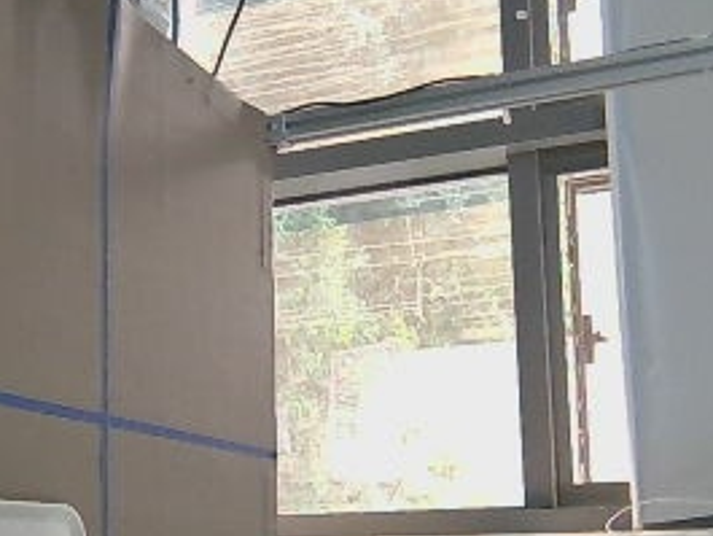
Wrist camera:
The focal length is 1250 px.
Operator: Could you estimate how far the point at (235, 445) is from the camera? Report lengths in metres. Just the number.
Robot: 1.32
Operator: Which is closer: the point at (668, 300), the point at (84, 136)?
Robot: point at (84, 136)
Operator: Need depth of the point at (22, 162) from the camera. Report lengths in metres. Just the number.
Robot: 0.99
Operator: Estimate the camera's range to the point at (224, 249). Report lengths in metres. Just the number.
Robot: 1.35
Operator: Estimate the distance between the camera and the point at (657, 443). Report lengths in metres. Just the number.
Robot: 2.61
